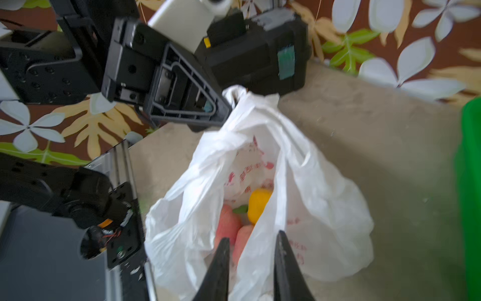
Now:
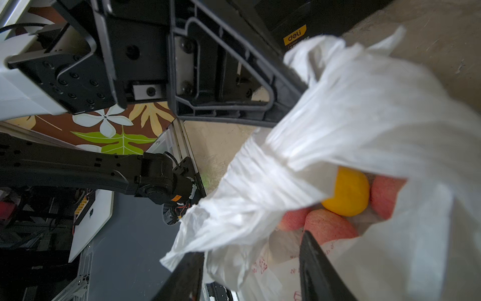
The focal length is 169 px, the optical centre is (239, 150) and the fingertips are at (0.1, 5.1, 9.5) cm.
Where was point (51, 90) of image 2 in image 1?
[13, 77]
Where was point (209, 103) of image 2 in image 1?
[176, 110]
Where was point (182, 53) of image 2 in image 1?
[165, 78]
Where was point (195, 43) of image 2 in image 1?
[174, 75]
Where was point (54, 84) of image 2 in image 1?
[20, 72]
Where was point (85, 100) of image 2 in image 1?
[47, 93]
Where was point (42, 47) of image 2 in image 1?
[12, 41]
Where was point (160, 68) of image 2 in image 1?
[146, 83]
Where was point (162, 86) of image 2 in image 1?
[142, 95]
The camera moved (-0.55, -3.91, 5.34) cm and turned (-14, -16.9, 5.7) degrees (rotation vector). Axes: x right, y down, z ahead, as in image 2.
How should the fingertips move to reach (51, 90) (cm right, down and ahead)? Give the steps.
Match in image 1: (13, 77)
Lens distortion: small
Without the rotation = (13, 77) rotated by (14, 16.9, -5.7) degrees = (94, 69)
Shift in x = 94 − 51 = 43 px
Pixels from centre = 94 − 239 = -145 px
Depth = (focal length × move right − pixels from centre × move ahead) ÷ shift = (169 × (-0.55) − (-145) × 5.34) ÷ 43 = (-92.95 − (-774.3)) ÷ 43 = 681.35 ÷ 43 = 15.8 cm
Right of the camera ≈ -17.6 cm
Down from the camera ≈ -5.2 cm
Offset = (right, down, depth) − fingertips = (-17.6, -5.2, 15.8) − (0.1, 5.1, 9.5) = (-17.7, -10.3, 6.3) cm
Between the fingers? no
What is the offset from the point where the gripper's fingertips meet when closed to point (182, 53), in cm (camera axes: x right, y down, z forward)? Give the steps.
Match in image 1: (165, 78)
Lens distortion: small, but non-square pixels can throw off triangulation
Depth by eye ≈ 9.1 cm
Right of the camera ≈ -3.0 cm
Down from the camera ≈ -4.8 cm
Offset = (right, down, depth) − fingertips = (-3.0, -4.8, 9.1) − (0.1, 5.1, 9.5) = (-3.1, -9.9, -0.4) cm
Between the fingers? no
